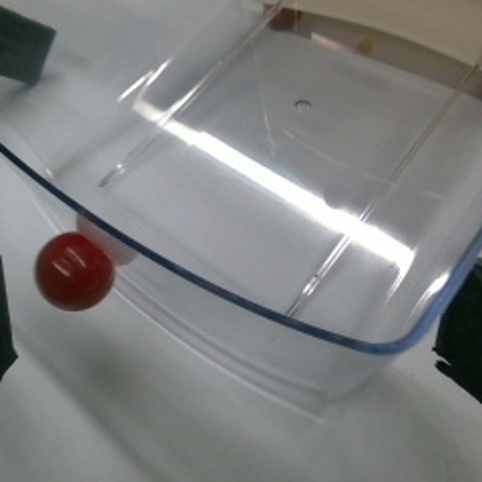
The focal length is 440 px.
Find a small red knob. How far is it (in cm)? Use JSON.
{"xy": [75, 272], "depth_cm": 9.7}
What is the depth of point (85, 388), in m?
0.115
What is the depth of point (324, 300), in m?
0.123
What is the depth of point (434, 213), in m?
0.136
